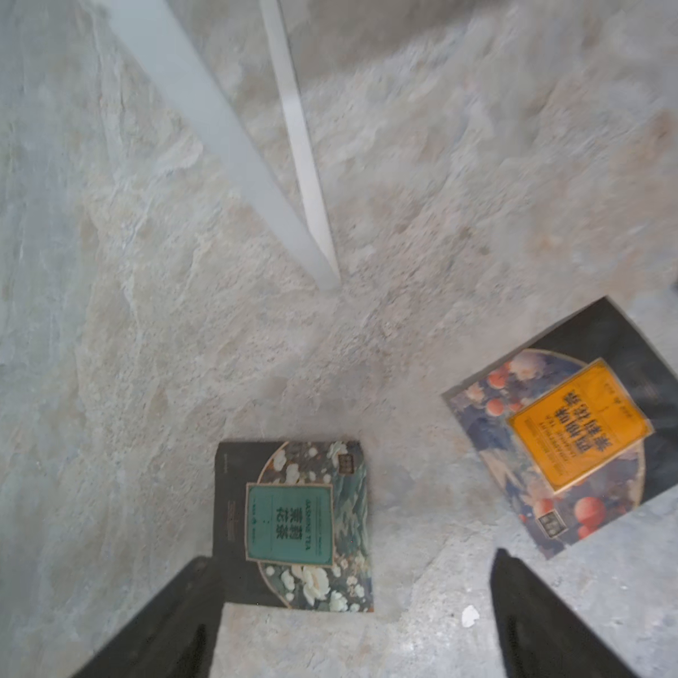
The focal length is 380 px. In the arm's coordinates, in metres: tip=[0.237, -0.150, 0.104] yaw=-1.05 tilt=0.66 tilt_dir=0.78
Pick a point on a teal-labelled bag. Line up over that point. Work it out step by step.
Teal-labelled bag: at (295, 524)
Spot straight below the gripper: (397, 499)
Error right in the image ~ -0.052 m
Error up in the image ~ -0.013 m
Image right, in the arm's axes = (cos(yaw), sin(yaw)) = (cos(-1.05), sin(-1.05)) = (0.498, -0.867)
Image up, in the arm's axes = (-sin(yaw), cos(yaw)) = (0.867, 0.498)
Move = error right * image right + error up * image up = -0.052 * (0.498, -0.867) + (-0.013) * (0.867, 0.498) = (-0.037, 0.039) m
Target = tip + move = (0.237, -0.150) + (-0.037, 0.039) = (0.200, -0.111) m
Distance to move = sqrt((-0.037)**2 + 0.039**2) = 0.054 m
Lined up before the move (within 0.02 m)? 0.054 >= 0.02, so no
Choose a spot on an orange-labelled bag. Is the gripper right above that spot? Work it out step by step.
Orange-labelled bag: at (583, 427)
Spot straight below the gripper: (397, 499)
Error right in the image ~ 0.085 m
Error up in the image ~ 0.032 m
Image right, in the arm's axes = (cos(yaw), sin(yaw)) = (cos(-1.05), sin(-1.05)) = (0.498, -0.867)
Image up, in the arm's axes = (-sin(yaw), cos(yaw)) = (0.867, 0.498)
Move = error right * image right + error up * image up = 0.085 * (0.498, -0.867) + 0.032 * (0.867, 0.498) = (0.070, -0.058) m
Target = tip + move = (0.237, -0.150) + (0.070, -0.058) = (0.307, -0.208) m
Distance to move = sqrt(0.070**2 + (-0.058)**2) = 0.091 m
Lined up (within 0.02 m)? 0.091 >= 0.02, so no
